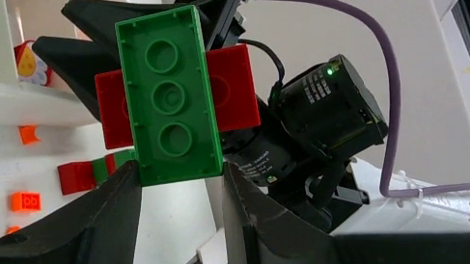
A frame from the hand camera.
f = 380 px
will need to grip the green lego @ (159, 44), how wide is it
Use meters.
0.03 m
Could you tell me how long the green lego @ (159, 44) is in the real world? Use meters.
0.06 m
